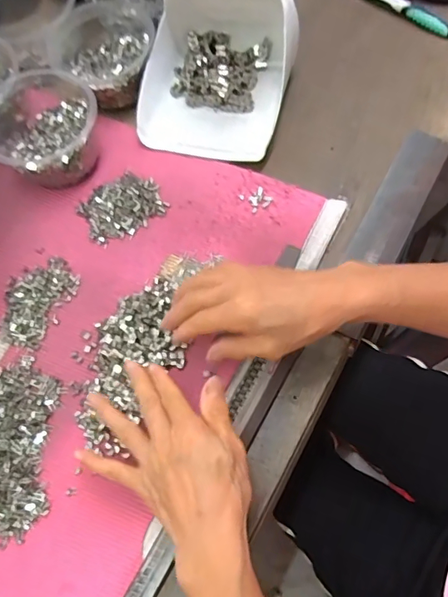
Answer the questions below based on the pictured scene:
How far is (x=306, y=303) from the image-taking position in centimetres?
35.2

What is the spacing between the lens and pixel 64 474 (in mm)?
401

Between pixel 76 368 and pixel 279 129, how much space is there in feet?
1.073

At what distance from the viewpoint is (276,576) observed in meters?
0.930

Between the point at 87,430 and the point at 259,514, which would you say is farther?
the point at 87,430

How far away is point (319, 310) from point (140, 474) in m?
0.185

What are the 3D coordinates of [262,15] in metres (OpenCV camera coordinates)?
(0.047, -0.306, 0.570)

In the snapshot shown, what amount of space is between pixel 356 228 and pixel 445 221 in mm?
668

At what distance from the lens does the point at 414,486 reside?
0.539 meters

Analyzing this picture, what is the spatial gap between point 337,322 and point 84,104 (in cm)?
35.7

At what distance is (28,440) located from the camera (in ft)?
1.365

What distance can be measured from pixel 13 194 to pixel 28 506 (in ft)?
1.065

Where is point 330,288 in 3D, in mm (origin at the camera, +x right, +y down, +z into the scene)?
(81, -6, 352)

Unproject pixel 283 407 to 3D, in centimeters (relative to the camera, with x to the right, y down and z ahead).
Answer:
(5.4, 9.9, 41.2)

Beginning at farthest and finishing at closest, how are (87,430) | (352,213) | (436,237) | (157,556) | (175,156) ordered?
(436,237) > (175,156) > (352,213) > (87,430) > (157,556)

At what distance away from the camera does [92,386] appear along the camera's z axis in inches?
17.04

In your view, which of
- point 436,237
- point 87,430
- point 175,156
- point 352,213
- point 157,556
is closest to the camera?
point 157,556

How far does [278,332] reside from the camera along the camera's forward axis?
0.355 metres

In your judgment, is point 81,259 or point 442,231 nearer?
point 81,259

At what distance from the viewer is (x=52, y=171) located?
0.509 meters

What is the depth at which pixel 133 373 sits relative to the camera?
407 mm

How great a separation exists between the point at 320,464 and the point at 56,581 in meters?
0.370

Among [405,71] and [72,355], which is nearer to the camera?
[72,355]
